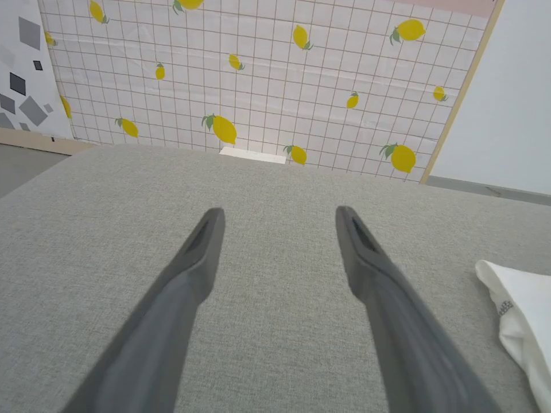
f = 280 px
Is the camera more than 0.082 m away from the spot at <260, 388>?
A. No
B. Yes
B
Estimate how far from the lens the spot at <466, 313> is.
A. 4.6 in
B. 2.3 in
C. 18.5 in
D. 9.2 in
D
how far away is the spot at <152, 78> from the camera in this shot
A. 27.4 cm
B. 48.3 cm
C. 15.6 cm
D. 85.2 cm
D
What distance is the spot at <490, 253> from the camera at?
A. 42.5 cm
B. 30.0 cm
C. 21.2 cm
B
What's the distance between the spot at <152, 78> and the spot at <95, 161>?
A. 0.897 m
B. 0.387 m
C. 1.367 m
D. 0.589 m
D
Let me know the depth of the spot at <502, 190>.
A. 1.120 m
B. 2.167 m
A
